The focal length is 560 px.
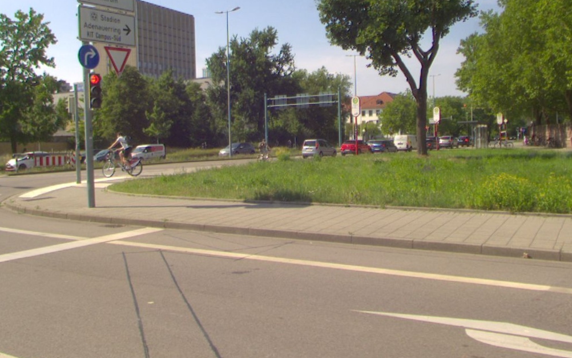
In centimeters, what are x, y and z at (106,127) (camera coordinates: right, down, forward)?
(-2284, -631, 6990)

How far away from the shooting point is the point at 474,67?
199ft

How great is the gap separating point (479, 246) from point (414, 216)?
2.74 meters

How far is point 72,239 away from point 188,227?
85.7 inches

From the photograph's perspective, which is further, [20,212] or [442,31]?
[442,31]

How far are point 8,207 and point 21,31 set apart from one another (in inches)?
1882

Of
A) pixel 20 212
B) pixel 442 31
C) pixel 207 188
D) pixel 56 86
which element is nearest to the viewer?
pixel 20 212

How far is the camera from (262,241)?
9457mm

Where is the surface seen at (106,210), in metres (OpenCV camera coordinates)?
(-4.21, 0.69, 12.98)

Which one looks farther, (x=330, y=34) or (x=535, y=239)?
(x=330, y=34)

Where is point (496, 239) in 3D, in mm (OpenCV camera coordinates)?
(3133, 868, 8604)

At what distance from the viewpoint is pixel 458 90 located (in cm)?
6635

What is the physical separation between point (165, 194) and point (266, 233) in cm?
593

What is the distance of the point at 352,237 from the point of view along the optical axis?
362 inches

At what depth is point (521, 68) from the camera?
42978 mm

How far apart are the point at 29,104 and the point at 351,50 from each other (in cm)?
3993

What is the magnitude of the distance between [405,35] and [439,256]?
19866 millimetres

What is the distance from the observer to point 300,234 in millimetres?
9647

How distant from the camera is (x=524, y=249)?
26.4ft

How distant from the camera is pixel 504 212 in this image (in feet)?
35.5

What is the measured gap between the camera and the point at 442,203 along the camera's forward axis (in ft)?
38.3

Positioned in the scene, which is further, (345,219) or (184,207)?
(184,207)

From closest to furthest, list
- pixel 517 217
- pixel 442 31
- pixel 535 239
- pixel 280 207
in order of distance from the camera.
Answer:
pixel 535 239
pixel 517 217
pixel 280 207
pixel 442 31
